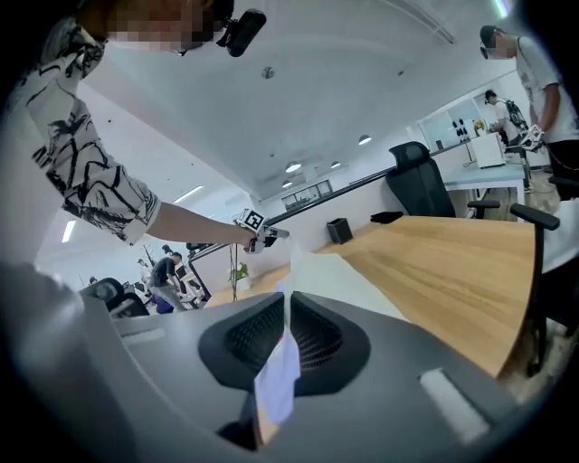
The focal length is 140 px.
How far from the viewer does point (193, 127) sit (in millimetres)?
1102

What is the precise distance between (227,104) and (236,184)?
1893 mm

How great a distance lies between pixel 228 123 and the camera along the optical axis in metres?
2.606

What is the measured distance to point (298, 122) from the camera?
11.792 feet

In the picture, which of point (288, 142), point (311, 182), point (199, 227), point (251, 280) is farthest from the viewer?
point (311, 182)

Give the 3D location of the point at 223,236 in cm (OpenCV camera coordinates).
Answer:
(-19.5, 3.0, 38.4)

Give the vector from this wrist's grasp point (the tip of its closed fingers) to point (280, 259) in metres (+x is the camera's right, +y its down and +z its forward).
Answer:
(-0.046, 0.134, 0.661)

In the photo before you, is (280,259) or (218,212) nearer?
(280,259)

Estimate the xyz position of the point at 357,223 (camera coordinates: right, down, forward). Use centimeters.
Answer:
(42.4, -1.6, 79.6)

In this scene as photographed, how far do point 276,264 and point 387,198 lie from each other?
0.847 metres

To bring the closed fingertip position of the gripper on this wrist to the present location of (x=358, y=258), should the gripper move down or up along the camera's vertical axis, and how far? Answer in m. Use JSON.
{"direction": "down", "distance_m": 0.072}

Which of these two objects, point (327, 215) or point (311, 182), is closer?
point (327, 215)

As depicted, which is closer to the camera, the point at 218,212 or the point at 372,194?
the point at 372,194

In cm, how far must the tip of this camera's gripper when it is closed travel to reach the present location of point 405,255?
46.7

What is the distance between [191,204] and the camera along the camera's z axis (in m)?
4.844

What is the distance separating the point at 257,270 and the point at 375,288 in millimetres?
620

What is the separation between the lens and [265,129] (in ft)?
11.217

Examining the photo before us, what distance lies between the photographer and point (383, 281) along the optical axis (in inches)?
12.65

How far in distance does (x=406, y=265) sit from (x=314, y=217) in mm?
515

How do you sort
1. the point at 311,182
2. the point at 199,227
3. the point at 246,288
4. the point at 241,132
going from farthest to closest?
the point at 311,182 → the point at 241,132 → the point at 246,288 → the point at 199,227

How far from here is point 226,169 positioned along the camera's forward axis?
2.323 meters

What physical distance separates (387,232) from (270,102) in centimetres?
360.2

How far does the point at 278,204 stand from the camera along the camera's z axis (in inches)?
282.25

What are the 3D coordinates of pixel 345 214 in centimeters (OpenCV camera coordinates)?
(33.3, -7.0, 78.3)

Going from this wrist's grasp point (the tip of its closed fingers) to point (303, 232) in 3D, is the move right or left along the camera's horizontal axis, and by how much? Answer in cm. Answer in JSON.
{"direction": "right", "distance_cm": 8.7}

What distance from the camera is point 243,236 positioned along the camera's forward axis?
43.9 centimetres

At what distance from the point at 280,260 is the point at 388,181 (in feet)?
2.684
